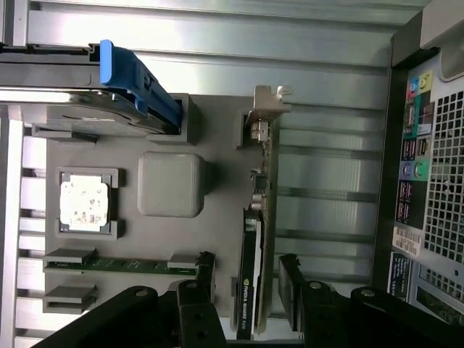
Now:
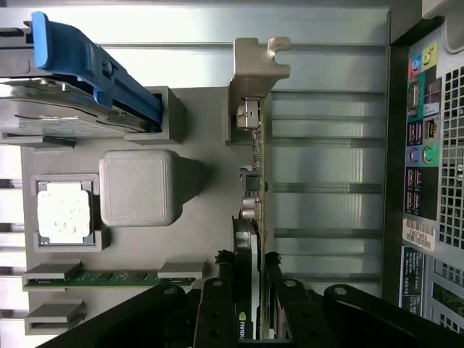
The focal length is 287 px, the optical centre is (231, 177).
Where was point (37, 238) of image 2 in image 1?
[57, 224]
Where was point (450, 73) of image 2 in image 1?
[442, 99]
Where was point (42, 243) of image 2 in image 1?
[62, 229]
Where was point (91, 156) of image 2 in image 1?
[112, 152]
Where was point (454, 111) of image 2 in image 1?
[444, 133]
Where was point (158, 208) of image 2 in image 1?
[186, 202]
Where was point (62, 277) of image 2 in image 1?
[80, 261]
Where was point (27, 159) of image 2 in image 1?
[51, 151]
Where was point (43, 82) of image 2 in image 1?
[99, 93]
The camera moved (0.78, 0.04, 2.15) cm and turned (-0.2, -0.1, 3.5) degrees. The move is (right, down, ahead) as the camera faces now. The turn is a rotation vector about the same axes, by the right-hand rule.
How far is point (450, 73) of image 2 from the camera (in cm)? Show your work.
Same point in image 1: (442, 99)
Lens distortion: small
Corrected for the turn = (442, 99) rotated by (0.2, 0.1, -3.5) degrees = (438, 85)
Parallax in x = 438 - 450 = -12 px
Pixels from centre = 438 - 231 = 207 px
Depth = (focal length × move right - pixels from centre × move ahead) / parallax = (287 × 0.78 - 207 × 2.15) / (-12) = (223.86 - 445.05) / (-12) = -221.19 / (-12) = 18.4 cm
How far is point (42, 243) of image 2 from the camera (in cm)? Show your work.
Same point in image 1: (62, 229)
Lens distortion: small
Corrected for the turn = (62, 229) rotated by (0.2, 0.1, -3.5) degrees = (66, 238)
Parallax in x = 66 - 42 = 24 px
Pixels from centre = 66 - 231 = -165 px
Depth = (focal length × move right - pixels from centre × move ahead) / parallax = (287 × 0.78 - (-165) × 2.15) / 24 = (223.86 - (-354.75)) / 24 = 578.61 / 24 = 24.1 cm
